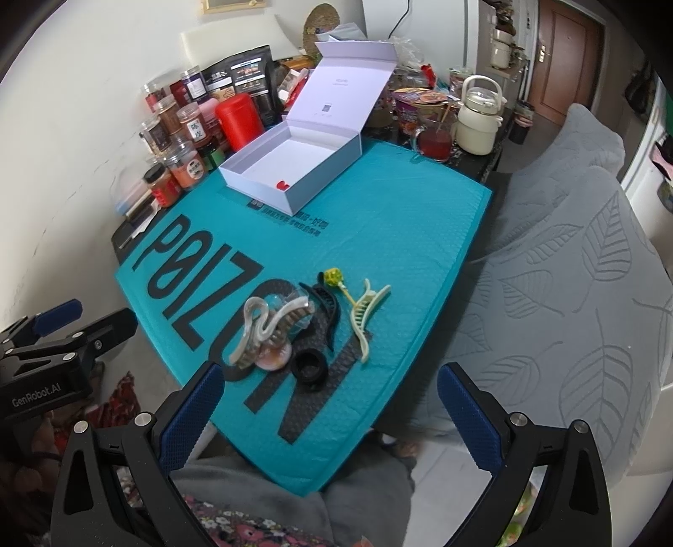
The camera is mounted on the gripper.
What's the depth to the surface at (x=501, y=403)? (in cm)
24.9 cm
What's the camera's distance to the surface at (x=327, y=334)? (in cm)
32.7 cm
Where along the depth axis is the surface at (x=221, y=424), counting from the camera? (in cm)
28.6 cm
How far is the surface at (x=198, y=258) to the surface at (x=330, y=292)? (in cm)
27.3 cm
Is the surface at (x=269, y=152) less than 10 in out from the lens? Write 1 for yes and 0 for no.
0
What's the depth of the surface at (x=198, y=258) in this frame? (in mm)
440 mm
